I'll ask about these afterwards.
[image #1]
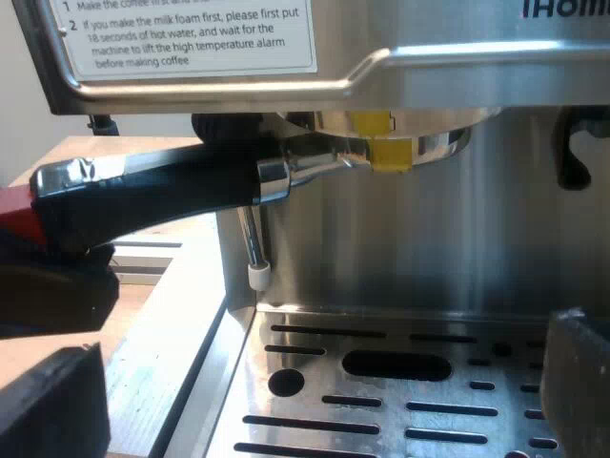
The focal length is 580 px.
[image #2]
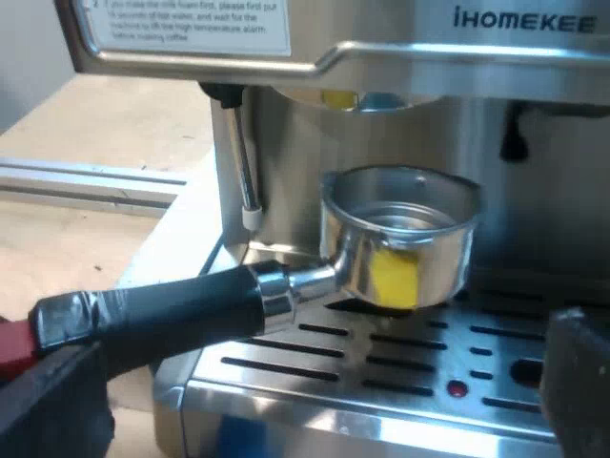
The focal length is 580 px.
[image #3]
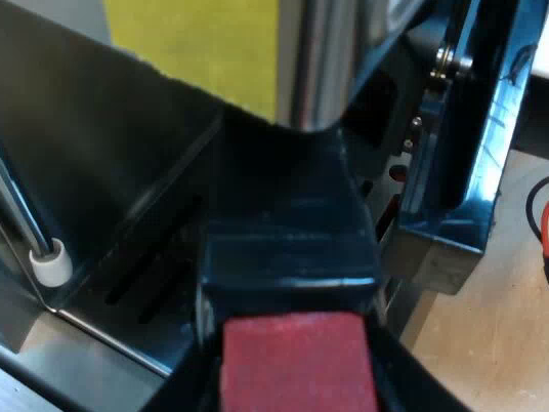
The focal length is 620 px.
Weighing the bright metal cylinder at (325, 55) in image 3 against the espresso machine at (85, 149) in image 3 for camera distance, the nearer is the bright metal cylinder.
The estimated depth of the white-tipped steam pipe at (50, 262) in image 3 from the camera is 0.220 m.
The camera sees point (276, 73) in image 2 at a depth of 0.194 m.
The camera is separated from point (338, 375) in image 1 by 0.304 m.
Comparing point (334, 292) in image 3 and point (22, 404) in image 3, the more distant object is point (22, 404) in image 3.
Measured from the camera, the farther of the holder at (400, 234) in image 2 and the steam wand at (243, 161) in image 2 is the steam wand.
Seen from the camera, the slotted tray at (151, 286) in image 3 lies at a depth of 0.255 m.
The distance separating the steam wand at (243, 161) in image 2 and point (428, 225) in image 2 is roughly 0.146 m.
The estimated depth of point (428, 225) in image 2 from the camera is 0.240 m.
